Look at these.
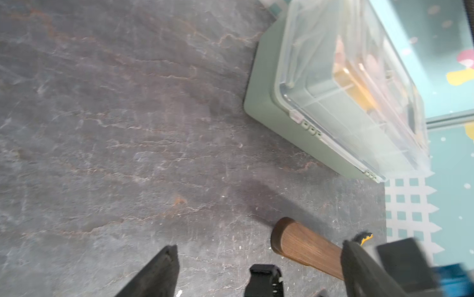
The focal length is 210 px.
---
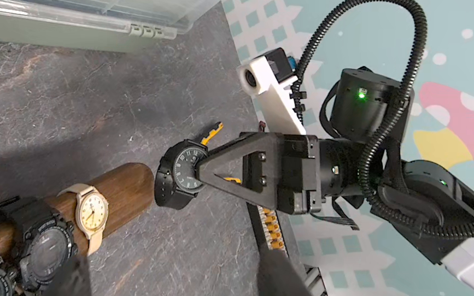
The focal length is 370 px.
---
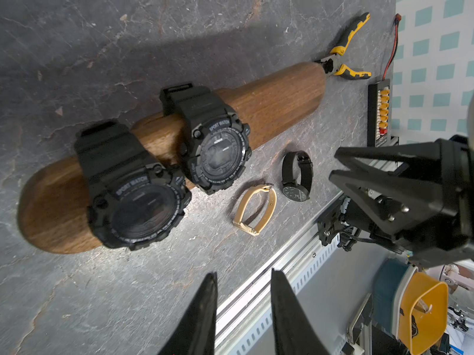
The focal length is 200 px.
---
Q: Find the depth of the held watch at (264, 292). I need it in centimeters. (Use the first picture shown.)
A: 20.9 centimeters
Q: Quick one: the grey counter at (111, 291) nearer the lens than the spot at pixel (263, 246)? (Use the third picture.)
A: yes
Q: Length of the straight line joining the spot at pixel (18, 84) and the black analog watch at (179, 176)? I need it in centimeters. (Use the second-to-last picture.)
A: 21.2 centimeters
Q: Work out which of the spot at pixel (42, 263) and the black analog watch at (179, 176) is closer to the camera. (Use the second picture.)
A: the spot at pixel (42, 263)
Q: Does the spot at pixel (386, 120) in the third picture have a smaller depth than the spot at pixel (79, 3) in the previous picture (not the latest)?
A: no
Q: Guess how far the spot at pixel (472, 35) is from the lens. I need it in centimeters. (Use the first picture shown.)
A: 30.3 centimeters
